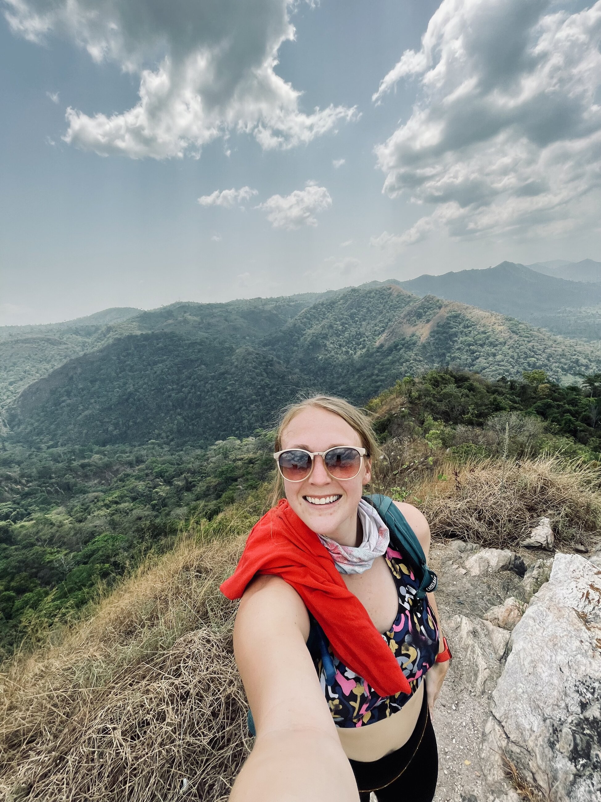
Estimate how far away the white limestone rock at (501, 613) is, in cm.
238.7
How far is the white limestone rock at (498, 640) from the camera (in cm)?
220.5
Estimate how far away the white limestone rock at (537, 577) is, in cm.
268.0
